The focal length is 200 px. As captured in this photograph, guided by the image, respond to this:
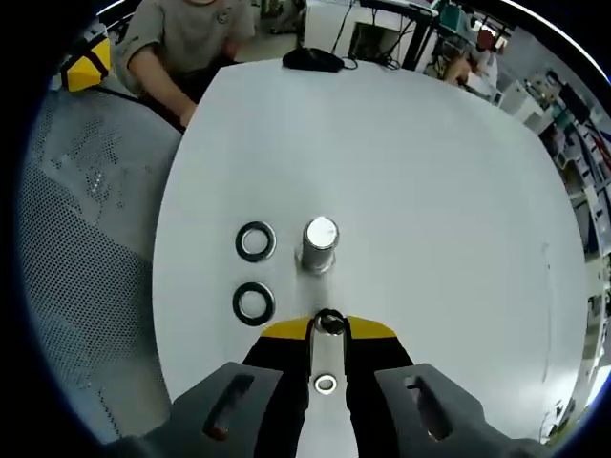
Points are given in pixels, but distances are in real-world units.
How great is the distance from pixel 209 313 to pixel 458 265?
0.240 meters

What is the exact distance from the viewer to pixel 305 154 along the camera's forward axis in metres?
0.203

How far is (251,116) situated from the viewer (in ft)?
0.726

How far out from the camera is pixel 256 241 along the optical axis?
165 millimetres

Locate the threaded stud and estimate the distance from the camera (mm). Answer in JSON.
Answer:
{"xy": [320, 244], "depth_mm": 100}

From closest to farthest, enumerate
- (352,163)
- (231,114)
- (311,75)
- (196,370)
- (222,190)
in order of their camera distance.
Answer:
(196,370) < (222,190) < (352,163) < (231,114) < (311,75)

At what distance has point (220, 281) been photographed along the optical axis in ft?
0.493

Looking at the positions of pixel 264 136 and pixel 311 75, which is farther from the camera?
pixel 311 75

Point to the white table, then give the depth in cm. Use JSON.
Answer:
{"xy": [410, 172], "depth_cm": 20.7}

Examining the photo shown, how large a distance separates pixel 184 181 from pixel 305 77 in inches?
9.87

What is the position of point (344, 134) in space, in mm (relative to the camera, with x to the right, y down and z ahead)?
(28, -112, 218)

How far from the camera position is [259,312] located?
14.4 cm

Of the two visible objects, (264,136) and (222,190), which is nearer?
(222,190)

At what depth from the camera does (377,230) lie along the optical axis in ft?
0.583

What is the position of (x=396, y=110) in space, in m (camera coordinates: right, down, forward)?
(0.115, -0.180, 0.252)

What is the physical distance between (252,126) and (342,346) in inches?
9.93

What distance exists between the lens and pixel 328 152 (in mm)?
206

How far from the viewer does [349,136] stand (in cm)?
21.7

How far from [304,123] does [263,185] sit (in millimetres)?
100
